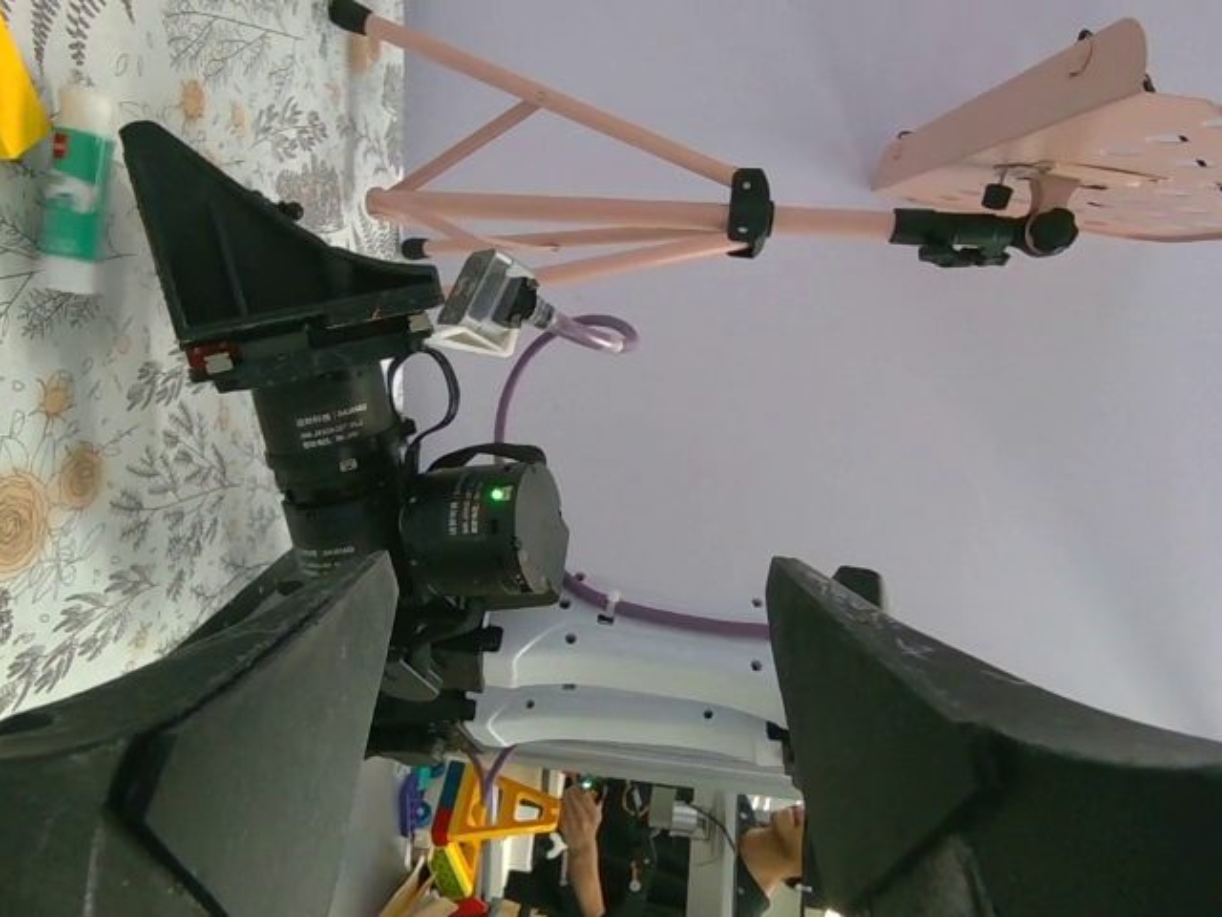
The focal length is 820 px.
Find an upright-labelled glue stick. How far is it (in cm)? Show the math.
Location: (83, 132)
Edges: (64, 290), (89, 89)
Size in the image = √((89 - 64)² + (290 - 89)²) = 203 px
Real size ≈ 8.0 cm
Distance = focal length · real size / size in the image = 820 · 8.0 / 203 = 32.3 cm
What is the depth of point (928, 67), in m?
0.710
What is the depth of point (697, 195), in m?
0.759
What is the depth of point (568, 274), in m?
0.556
